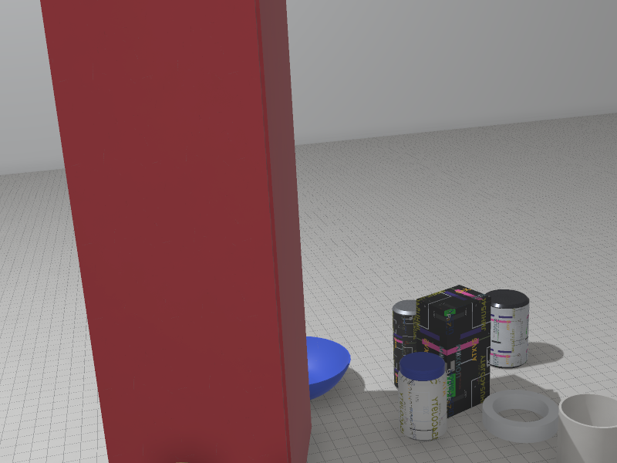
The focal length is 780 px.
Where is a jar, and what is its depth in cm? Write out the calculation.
Pixel: (423, 396)
Opposite edges: (422, 352), (422, 441)
Span in the image = 441 - 352 = 89 px
Physical span: about 11.8 cm
Depth = focal length * physical span / span in the image = 780 * 11.8 / 89 = 103.4 cm
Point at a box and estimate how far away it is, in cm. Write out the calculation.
Pixel: (458, 342)
Opposite edges: (453, 286), (453, 415)
Span in the image = 415 - 286 = 129 px
Physical span: about 18.4 cm
Depth = focal length * physical span / span in the image = 780 * 18.4 / 129 = 111.3 cm
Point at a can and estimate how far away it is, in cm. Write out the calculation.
Pixel: (509, 328)
Opposite edges: (506, 289), (512, 367)
Span in the image = sqrt((512 - 506)^2 + (367 - 289)^2) = 78 px
Physical span: about 12.4 cm
Depth = focal length * physical span / span in the image = 780 * 12.4 / 78 = 124.0 cm
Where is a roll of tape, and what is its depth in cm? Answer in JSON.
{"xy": [517, 427], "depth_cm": 104.4}
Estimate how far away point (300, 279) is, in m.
1.020
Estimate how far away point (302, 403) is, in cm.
100.7
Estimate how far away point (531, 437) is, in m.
1.046
